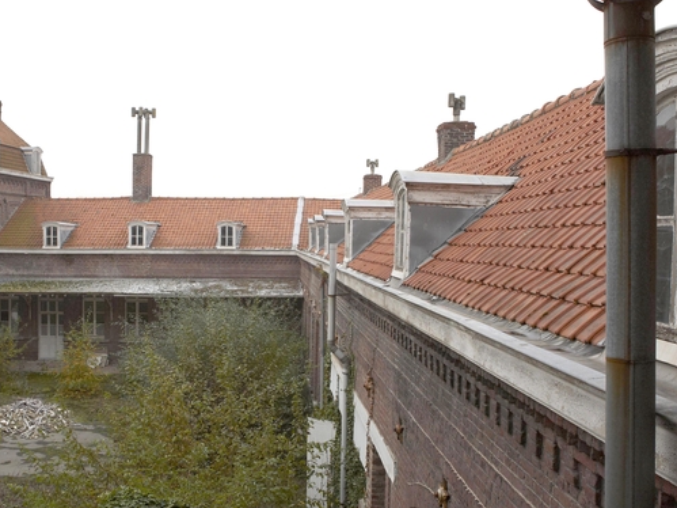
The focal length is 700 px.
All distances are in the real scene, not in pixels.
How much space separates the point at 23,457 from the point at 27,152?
754 inches

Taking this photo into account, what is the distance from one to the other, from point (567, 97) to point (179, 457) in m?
6.61

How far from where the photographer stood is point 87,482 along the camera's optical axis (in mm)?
8894

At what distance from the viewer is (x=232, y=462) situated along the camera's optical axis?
9390 mm

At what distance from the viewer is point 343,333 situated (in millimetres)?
10500

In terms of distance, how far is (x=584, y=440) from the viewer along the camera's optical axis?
271 cm

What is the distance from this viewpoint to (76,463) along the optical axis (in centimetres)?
896

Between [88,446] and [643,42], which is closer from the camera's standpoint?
[643,42]

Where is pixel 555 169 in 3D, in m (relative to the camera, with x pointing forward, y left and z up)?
(5.61, -1.70, 0.67)

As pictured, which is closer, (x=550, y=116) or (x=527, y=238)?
(x=527, y=238)

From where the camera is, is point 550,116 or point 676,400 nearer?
point 676,400

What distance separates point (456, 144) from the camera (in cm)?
1387

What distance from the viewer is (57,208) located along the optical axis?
2880cm

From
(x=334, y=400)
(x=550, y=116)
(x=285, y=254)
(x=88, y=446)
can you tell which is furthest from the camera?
(x=285, y=254)

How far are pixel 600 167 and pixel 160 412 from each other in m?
7.08

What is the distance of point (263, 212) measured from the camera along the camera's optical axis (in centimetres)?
2824

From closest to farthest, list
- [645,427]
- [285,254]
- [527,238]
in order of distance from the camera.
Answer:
1. [645,427]
2. [527,238]
3. [285,254]

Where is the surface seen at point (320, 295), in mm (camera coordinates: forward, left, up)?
(14850, 387, -887)

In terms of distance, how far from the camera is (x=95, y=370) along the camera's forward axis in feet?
79.3

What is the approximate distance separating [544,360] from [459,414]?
71.7 inches

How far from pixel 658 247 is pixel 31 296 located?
27145 millimetres

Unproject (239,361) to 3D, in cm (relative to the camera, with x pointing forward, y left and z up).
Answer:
(1410, 203, -221)

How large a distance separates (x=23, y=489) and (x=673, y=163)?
29.6ft
